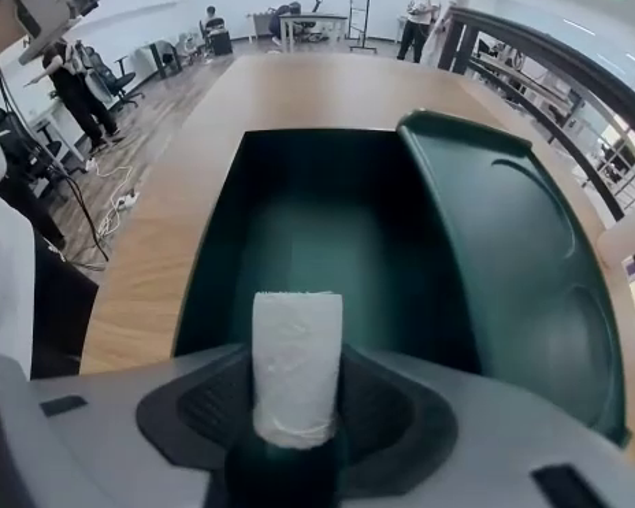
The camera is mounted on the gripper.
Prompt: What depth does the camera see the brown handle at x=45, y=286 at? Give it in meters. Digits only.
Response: not in the image

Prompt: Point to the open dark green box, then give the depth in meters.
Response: x=318, y=236, 0.174 m

